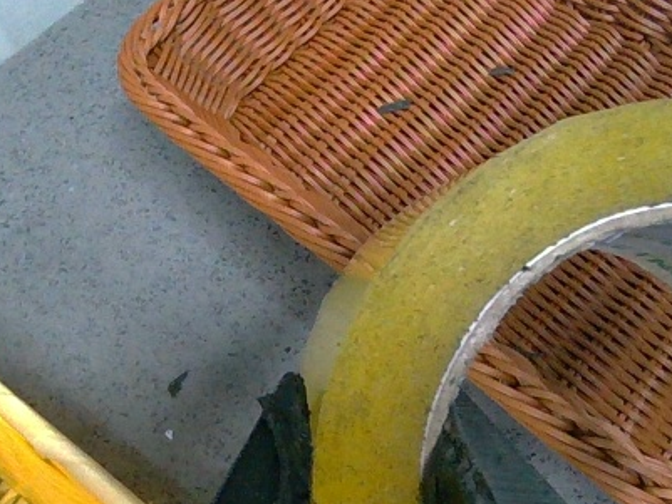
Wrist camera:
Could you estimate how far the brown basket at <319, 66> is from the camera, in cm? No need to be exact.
35 cm

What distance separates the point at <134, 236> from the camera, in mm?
323 mm

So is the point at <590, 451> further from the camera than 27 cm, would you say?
no

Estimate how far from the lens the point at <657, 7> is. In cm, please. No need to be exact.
33 cm

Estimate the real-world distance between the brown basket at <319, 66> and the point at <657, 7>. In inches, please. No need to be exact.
7 in

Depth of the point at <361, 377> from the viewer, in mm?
86 mm

